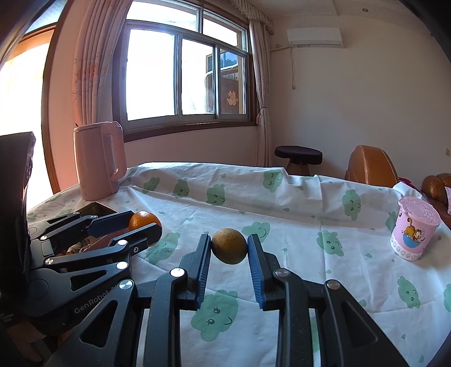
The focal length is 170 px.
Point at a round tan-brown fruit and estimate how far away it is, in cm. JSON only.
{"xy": [229, 246], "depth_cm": 11.3}
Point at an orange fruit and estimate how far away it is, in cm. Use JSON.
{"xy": [141, 218], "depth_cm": 15.7}
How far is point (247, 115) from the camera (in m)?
2.131
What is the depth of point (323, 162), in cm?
208.5
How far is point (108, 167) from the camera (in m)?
0.401
